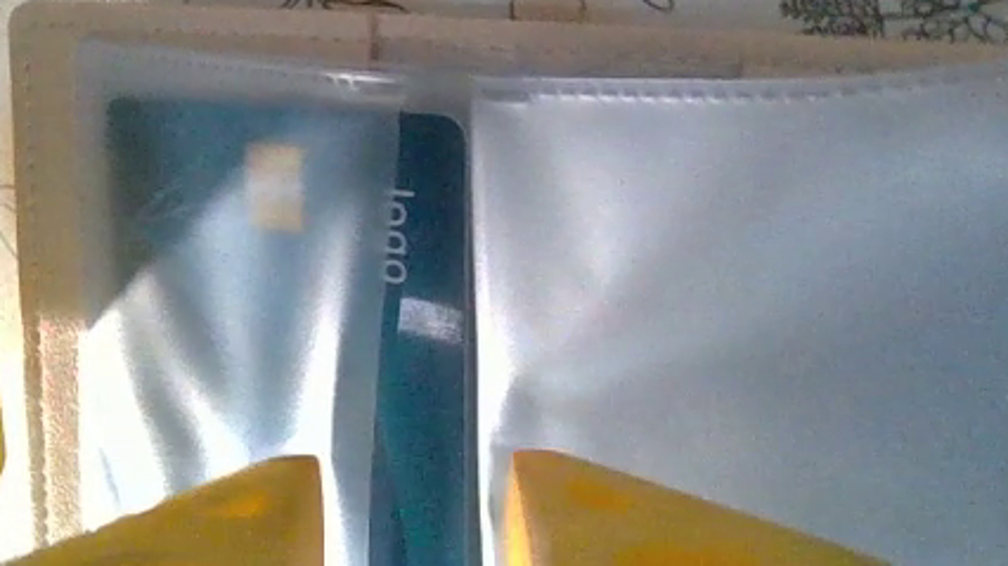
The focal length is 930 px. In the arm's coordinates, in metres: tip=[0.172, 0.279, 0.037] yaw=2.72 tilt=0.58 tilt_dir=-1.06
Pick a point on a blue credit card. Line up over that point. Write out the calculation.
Blue credit card: pixel (424, 493)
Spot straight below the gripper: (486, 436)
Error right in the image ~ -0.008 m
Error up in the image ~ -0.008 m
Image right, in the arm's axes = (cos(yaw), sin(yaw)) = (cos(2.72), sin(2.72)) = (-0.912, 0.409)
Image up, in the arm's axes = (-sin(yaw), cos(yaw)) = (-0.409, -0.912)
Move = error right * image right + error up * image up = -0.008 * (-0.912, 0.409) + (-0.008) * (-0.409, -0.912) = (0.011, 0.004) m
New position = tip + move = (0.172, 0.279) + (0.011, 0.004) = (0.183, 0.283) m
Length of the move = sqrt(0.011**2 + 0.004**2) = 0.012 m
Lined up before moving (within 0.02 m)? 0.012 < 0.02, so yes
